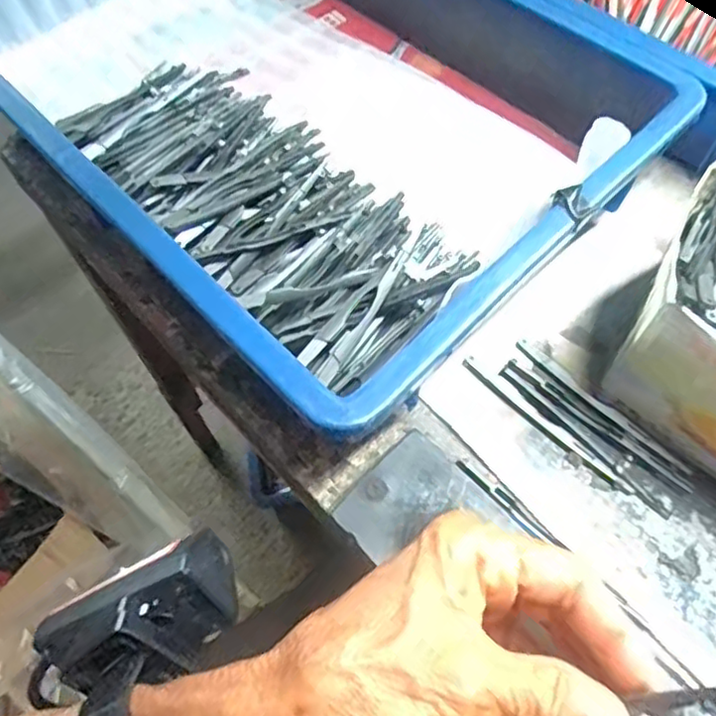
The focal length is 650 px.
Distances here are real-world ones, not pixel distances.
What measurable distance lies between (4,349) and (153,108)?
38.8 cm

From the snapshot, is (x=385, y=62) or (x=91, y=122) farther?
(x=385, y=62)

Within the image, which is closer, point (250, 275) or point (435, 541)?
point (435, 541)

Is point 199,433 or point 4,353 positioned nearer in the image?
point 4,353

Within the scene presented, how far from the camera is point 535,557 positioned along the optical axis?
21.1 centimetres

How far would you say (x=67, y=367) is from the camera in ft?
3.38

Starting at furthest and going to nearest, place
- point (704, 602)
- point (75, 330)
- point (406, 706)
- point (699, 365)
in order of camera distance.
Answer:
point (75, 330) > point (704, 602) > point (699, 365) > point (406, 706)

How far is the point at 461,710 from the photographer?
18.4 cm

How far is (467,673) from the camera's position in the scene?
0.19 meters

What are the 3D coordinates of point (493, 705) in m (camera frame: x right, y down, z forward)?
(0.037, 0.094, 0.187)

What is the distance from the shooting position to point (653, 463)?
32.1 centimetres

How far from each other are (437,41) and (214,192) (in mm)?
222

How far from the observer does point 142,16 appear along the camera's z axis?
49.3cm

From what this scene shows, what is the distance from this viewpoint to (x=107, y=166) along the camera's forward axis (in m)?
0.39

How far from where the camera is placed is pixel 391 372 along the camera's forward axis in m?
0.27

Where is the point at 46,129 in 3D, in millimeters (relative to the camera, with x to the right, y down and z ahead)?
(-159, -116, 322)

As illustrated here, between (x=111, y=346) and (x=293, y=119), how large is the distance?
750 mm

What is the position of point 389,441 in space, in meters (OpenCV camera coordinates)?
(0.016, 0.041, 0.334)

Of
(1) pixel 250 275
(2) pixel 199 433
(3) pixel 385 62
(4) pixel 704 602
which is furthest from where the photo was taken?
(2) pixel 199 433

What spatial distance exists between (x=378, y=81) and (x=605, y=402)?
0.874 feet

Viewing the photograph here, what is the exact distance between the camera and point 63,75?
47.5cm

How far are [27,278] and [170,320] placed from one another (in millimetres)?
852
